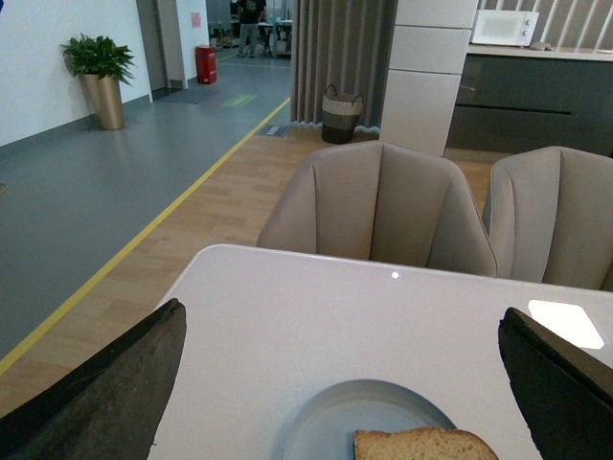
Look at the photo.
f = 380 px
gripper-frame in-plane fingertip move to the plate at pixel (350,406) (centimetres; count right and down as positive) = 4.4, 33.6
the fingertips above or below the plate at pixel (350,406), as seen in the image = above
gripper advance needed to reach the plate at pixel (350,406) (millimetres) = 214
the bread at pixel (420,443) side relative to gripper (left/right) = right
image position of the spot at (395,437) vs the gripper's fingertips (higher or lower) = lower
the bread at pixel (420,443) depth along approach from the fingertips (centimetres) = 13.6
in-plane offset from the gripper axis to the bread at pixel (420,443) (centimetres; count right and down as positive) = 10.0, 28.3
